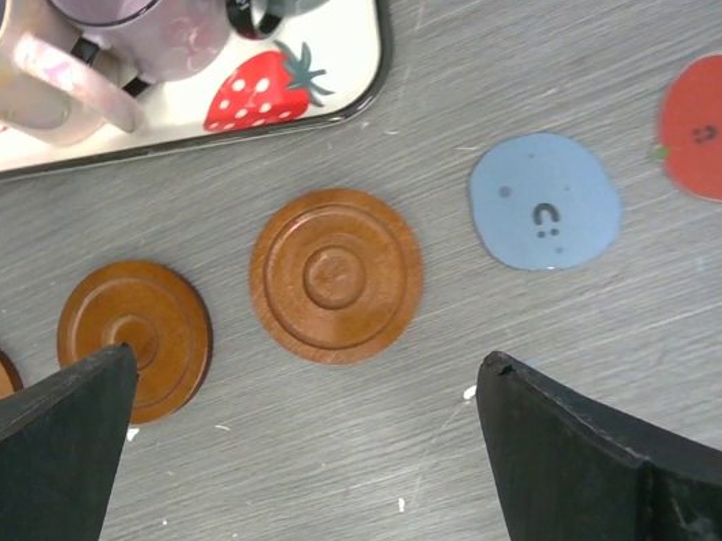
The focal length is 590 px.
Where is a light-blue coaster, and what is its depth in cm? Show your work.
Pixel: (543, 194)
Opposite edges: (473, 220), (612, 185)
Span in pixels = sqrt((612 - 473)^2 + (220 - 185)^2) = 143 px
True span ≈ 8.2 cm
Depth = focal length * true span / span in pixels = 590 * 8.2 / 143 = 33.8 cm
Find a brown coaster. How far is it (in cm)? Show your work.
Pixel: (335, 265)
Opposite edges: (336, 190), (336, 362)
Span in pixels = 362 - 190 = 172 px
True span ≈ 10.7 cm
Depth = focal length * true span / span in pixels = 590 * 10.7 / 172 = 36.7 cm
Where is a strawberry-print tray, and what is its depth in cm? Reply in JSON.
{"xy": [303, 79], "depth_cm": 38.1}
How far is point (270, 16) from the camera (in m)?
0.357
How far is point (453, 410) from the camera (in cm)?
36.0
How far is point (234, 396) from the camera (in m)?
0.387
